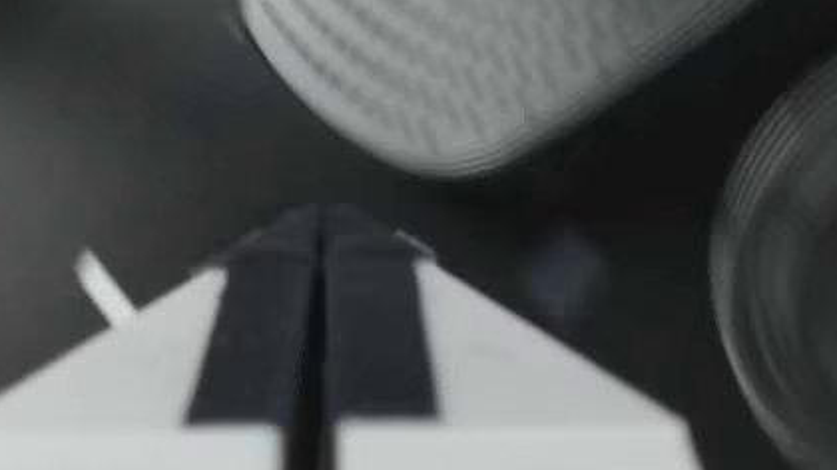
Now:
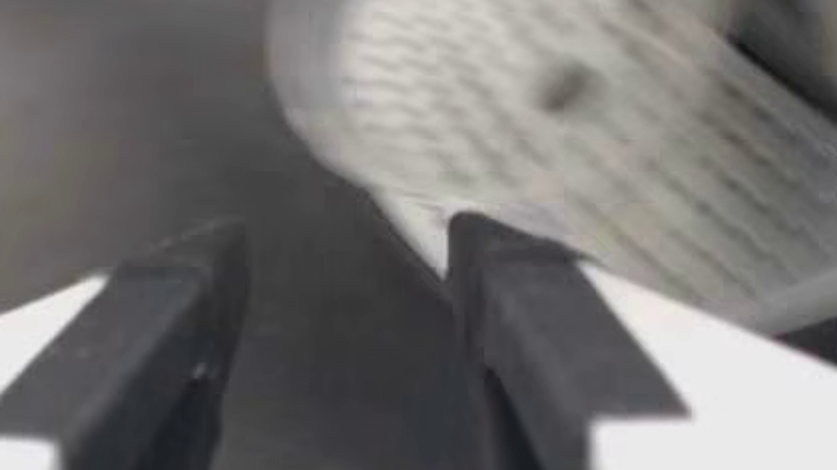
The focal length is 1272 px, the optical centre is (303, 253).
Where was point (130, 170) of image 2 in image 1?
[101, 150]
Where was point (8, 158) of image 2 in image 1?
[1, 172]
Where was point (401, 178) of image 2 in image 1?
[300, 64]
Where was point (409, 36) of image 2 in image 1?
out of view
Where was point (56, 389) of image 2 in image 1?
on the gripper
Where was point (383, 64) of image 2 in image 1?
out of view
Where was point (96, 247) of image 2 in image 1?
[82, 223]
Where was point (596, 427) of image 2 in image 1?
on the gripper
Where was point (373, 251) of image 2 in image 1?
[310, 153]
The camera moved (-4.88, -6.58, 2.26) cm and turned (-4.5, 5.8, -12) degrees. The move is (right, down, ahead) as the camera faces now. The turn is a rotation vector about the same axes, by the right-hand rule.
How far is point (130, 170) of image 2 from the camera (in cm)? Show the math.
Same point in image 1: (101, 150)
Lens distortion: small
With the camera's turn undone = (101, 150) rotated by (4.5, -5.8, 12) degrees = (2, -9)
Shift in y = -9 - 170 = -179 px
Pixels from centre = -9 - 253 = -262 px
Depth = (focal length × move down - pixels from centre × move ahead) / shift = (1272 × (-6.58) - (-262) × 2.26) / (-179) = (-8369.76 - (-592.12)) / (-179) = -7777.64 / (-179) = 43.5 cm
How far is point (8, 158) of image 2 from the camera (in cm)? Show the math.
Same point in image 1: (1, 172)
Lens distortion: small
With the camera's turn undone = (1, 172) rotated by (4.5, -5.8, 12) degrees = (-106, -10)
Shift in y = -10 - 158 = -168 px
Pixels from centre = -10 - 253 = -263 px
Depth = (focal length × move down - pixels from centre × move ahead) / shift = (1272 × (-6.58) - (-263) × 2.26) / (-168) = (-8369.76 - (-594.38)) / (-168) = -7775.38 / (-168) = 46.3 cm
